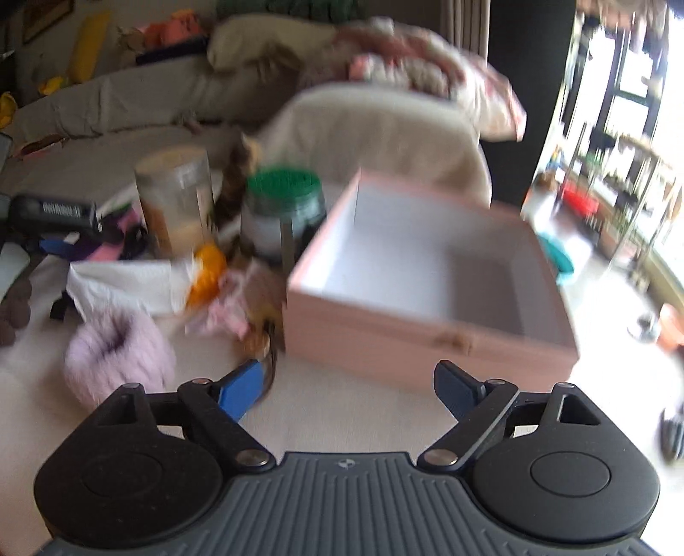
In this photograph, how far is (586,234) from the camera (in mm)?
1726

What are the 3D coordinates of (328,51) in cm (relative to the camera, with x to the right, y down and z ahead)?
(-3.7, -50.7, 54.1)

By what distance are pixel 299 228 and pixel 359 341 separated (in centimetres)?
11.0

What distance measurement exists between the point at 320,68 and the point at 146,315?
2.085 feet

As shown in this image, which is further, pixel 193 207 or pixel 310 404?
pixel 193 207

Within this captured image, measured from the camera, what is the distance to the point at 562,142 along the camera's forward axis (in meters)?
2.401

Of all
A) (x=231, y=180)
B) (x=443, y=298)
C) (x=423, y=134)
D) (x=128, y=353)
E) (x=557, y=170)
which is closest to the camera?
(x=128, y=353)

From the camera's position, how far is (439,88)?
0.432 m

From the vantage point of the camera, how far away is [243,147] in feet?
0.776

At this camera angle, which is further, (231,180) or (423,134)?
(423,134)

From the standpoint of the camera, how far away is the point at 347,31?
51.4cm

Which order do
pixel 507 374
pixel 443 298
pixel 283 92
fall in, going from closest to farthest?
pixel 507 374 < pixel 443 298 < pixel 283 92

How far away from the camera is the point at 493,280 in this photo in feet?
1.018

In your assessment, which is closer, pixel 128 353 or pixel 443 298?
pixel 128 353

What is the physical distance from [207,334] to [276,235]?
95 mm

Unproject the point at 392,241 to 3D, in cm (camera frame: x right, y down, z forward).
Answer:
(5.1, -5.3, 34.2)

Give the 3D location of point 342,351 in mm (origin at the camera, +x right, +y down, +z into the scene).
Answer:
(-2, 40, 203)

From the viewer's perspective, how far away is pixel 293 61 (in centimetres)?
75.2

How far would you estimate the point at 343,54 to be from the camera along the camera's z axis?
0.525 meters

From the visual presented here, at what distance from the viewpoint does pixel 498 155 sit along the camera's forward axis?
32.49 inches

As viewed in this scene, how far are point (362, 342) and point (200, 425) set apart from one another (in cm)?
13.3

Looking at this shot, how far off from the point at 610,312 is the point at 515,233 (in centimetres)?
139.9

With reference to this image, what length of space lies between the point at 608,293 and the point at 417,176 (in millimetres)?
1566
